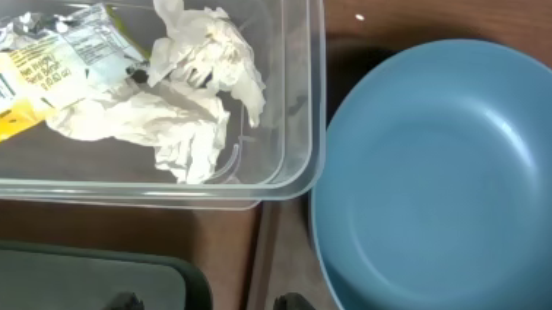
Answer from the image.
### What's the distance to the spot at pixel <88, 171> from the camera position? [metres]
Somewhere near 0.275 metres.

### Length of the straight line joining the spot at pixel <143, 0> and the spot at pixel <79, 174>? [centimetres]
Roughly 11.6 centimetres.

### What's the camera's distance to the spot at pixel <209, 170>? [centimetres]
That's 28.0 centimetres.

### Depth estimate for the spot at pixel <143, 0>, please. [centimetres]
Somewhere near 29.0 centimetres.

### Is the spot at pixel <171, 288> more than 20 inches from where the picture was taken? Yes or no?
no

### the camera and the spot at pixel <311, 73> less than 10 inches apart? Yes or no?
yes

